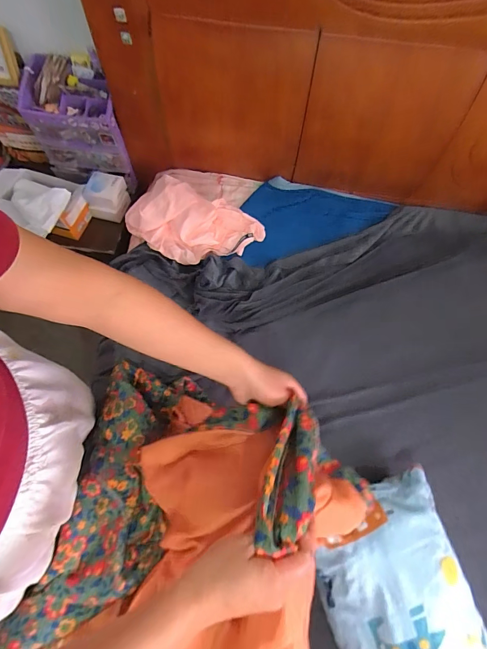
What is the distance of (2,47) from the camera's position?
2.501 feet

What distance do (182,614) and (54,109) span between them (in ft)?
3.159

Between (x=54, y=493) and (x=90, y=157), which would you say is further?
(x=90, y=157)

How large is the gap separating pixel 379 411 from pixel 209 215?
0.594 metres

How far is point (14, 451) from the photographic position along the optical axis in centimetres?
34.7

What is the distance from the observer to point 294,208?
0.904 m

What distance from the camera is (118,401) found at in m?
0.650

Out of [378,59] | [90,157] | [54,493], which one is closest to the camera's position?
[54,493]

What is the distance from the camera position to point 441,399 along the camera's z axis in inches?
29.41

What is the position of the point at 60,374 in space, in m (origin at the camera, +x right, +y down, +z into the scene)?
(-0.266, 0.067, 0.518)

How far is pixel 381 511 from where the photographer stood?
616mm

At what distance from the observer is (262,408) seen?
0.459 m

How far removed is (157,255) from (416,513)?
2.388 ft

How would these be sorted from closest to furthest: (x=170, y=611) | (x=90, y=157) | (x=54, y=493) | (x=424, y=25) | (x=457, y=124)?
(x=170, y=611), (x=54, y=493), (x=424, y=25), (x=457, y=124), (x=90, y=157)

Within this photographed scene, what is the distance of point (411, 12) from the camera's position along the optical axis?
0.520m

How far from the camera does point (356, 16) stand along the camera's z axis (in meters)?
0.516

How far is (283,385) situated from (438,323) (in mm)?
480

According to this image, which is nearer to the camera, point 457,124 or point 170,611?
point 170,611

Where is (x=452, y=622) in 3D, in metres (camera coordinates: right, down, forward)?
(0.311, 0.436, 0.566)

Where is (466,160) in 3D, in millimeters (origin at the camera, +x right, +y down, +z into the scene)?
(522, -387, 765)

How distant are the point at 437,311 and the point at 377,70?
518mm

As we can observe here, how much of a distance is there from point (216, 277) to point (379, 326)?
1.271 ft

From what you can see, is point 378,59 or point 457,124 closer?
point 378,59
